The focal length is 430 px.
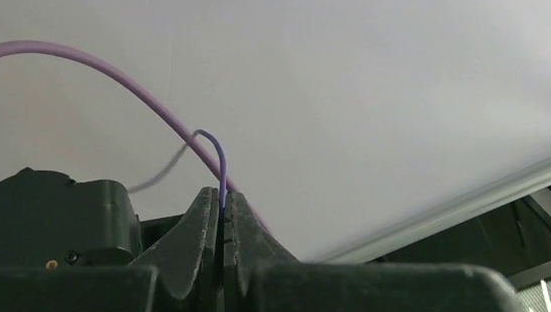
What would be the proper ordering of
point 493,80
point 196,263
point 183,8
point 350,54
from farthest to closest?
point 493,80 > point 350,54 > point 183,8 > point 196,263

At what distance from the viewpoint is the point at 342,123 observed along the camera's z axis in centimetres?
68.5

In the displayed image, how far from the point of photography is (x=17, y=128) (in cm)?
59.5

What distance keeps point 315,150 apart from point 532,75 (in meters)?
0.341

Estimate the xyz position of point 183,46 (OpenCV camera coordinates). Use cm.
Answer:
(-12.5, -14.8, 57.1)

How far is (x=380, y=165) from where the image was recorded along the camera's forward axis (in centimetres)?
74.5

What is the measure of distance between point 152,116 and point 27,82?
0.177 meters

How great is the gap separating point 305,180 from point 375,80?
198mm

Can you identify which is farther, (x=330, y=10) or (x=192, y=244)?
(x=330, y=10)

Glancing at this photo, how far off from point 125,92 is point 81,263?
1.559 feet

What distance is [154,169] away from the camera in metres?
0.678

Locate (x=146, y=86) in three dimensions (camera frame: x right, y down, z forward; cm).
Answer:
(-18.4, -9.8, 59.5)

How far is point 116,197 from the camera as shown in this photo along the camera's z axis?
0.595ft

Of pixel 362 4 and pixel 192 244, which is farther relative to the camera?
pixel 362 4

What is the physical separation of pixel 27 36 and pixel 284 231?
522 millimetres

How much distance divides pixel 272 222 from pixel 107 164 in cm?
30.3

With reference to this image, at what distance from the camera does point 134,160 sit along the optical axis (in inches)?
26.01

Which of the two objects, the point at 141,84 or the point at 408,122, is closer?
the point at 141,84

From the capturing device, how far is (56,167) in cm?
64.3

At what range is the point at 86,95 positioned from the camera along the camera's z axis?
1.923 ft

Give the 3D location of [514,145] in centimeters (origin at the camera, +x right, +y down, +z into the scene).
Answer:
(39.4, -1.8, 76.7)

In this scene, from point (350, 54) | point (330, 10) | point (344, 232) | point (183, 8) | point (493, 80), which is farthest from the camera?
point (344, 232)

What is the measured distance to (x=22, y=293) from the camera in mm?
31
